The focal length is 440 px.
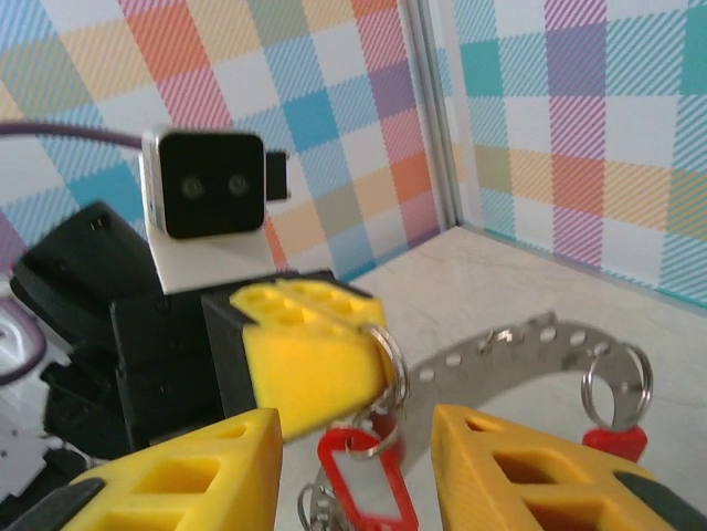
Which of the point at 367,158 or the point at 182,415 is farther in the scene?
the point at 367,158

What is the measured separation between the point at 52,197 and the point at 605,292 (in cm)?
80.4

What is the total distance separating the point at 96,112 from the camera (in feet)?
2.002

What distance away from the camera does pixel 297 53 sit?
711mm

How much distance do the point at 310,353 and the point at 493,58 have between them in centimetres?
72.1

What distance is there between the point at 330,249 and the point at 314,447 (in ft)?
1.377

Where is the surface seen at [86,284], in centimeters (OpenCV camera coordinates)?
(-13.0, 0.9, 21.3)

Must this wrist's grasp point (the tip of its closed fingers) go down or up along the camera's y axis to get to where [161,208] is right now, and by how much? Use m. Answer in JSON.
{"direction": "up", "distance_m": 0.057}

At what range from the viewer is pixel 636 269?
62.9 cm

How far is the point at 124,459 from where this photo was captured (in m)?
0.070

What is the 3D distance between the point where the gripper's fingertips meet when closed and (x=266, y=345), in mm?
37

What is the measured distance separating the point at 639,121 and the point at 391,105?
417 millimetres

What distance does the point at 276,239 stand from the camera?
79.9cm

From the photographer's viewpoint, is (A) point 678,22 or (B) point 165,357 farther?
(A) point 678,22

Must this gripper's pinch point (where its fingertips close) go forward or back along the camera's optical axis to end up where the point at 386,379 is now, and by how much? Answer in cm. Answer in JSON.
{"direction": "forward", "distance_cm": 2.2}

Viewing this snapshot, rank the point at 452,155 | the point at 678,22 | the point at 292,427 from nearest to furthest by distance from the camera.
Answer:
the point at 292,427 → the point at 678,22 → the point at 452,155

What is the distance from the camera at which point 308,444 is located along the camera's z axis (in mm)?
531

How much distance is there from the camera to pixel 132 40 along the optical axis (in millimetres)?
603

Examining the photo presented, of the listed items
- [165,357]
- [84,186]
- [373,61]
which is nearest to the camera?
[165,357]

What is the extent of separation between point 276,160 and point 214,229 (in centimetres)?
3.9

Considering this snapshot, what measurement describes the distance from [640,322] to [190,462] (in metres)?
0.626

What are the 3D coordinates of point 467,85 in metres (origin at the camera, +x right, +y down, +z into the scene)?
(0.212, -0.322, 0.767)

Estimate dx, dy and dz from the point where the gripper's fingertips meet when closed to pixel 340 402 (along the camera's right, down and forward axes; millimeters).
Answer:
(-3, 0, 21)

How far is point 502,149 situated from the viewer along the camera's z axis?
0.763m

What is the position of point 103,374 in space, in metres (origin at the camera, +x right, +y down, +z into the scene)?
(-0.140, 0.061, 0.246)

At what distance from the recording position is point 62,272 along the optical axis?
0.211 meters

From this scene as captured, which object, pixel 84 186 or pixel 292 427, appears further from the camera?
pixel 84 186
